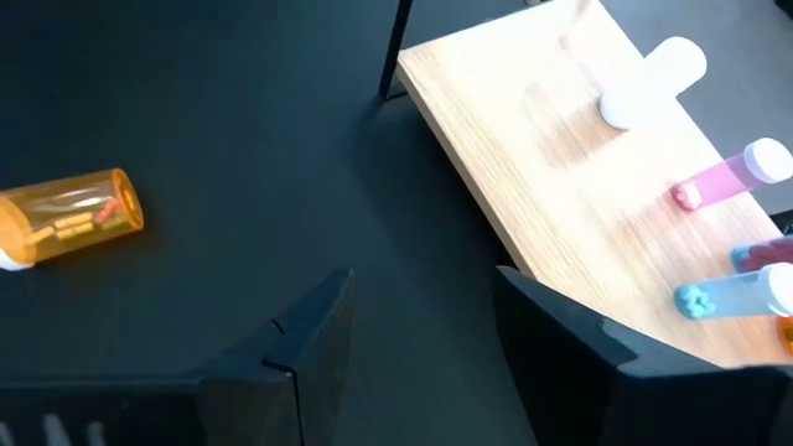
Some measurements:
* **axial distance tip to the pink bottle @ <761, 166>:** 5 inches
* **TCP lateral offset to the pink bottle @ <761, 166>:** right by 8 inches
* **the orange bottle @ <65, 214> left-right relation to gripper:** left
